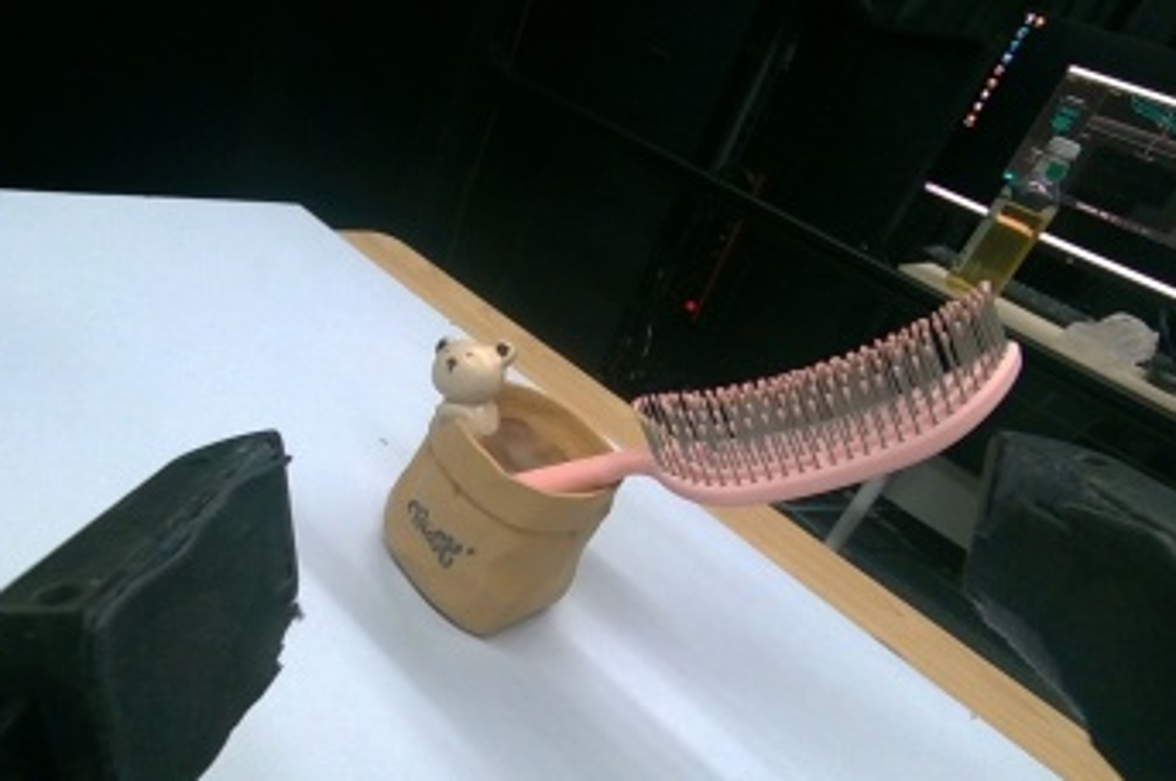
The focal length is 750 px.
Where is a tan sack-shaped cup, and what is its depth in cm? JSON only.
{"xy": [502, 522], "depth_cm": 27.0}
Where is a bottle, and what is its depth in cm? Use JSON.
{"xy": [1013, 214], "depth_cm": 109.3}
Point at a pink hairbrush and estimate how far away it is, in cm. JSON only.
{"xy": [828, 416], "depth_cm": 23.4}
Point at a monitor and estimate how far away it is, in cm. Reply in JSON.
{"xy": [1164, 145], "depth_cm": 124.5}
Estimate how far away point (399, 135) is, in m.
1.441
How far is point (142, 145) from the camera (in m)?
1.152
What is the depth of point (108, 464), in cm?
30.2
